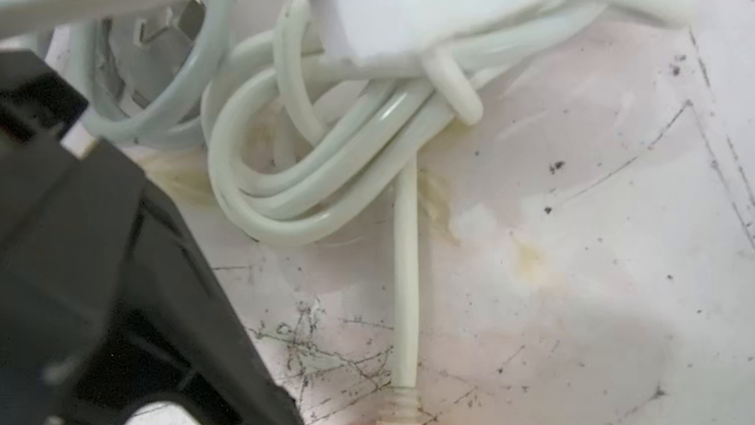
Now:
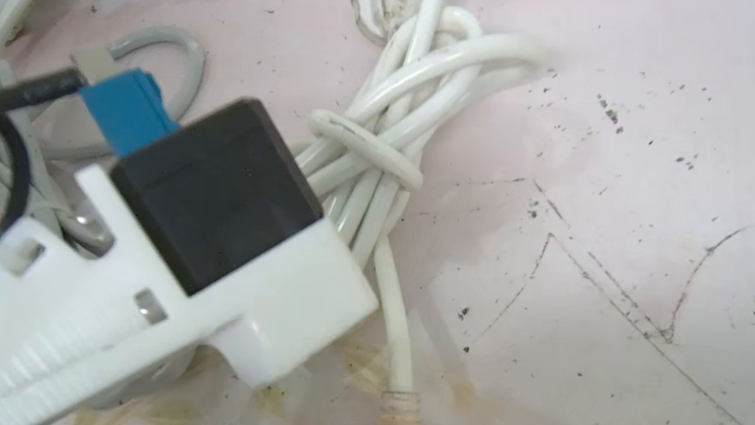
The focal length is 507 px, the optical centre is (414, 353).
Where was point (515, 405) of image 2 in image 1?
[585, 288]
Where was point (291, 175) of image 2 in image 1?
moved
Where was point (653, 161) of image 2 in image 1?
out of view
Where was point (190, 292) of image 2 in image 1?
moved
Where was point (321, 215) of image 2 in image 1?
moved
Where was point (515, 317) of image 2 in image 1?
[616, 189]
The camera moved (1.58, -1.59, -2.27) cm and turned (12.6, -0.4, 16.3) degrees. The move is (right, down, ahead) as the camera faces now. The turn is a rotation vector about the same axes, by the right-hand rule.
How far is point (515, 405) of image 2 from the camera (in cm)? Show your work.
In image 1: (585, 288)
Lens distortion: small
With the camera's turn undone = (585, 288) rotated by (-12.6, 0.4, -16.3) degrees = (577, 353)
Disparity in x = 577 − 515 = 62 px
Pixels from centre = 577 − 414 = 163 px
Depth = (focal length × move right − pixels from centre × move ahead) / disparity = (507 × 1.58 − 163 × (-2.27)) / 62 = (801.06 − (-370.01)) / 62 = 1171.07 / 62 = 18.9 cm
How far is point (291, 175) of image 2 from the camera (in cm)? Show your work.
In image 1: it moved, so can't triangulate
Depth ≈ 9.7 cm
